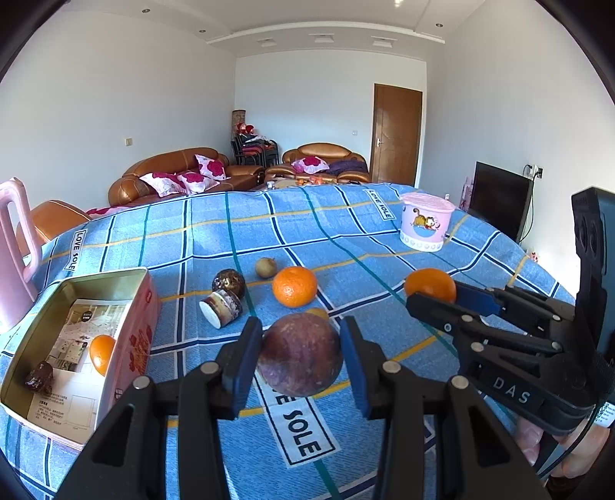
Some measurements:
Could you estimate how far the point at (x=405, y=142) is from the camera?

353.5 cm

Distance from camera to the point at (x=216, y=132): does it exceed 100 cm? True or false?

True

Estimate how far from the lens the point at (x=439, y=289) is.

13.9 cm

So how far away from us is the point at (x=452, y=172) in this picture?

272.0 cm

